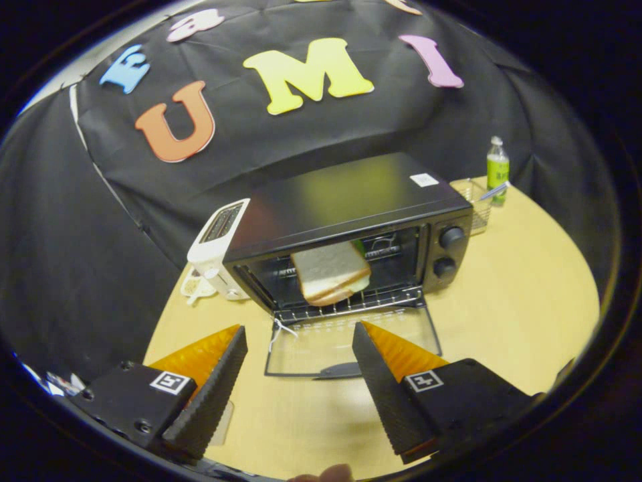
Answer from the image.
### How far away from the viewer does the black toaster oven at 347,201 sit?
309 mm

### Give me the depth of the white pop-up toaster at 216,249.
360 mm

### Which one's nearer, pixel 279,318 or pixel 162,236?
Pixel 279,318

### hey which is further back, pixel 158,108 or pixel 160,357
Pixel 158,108

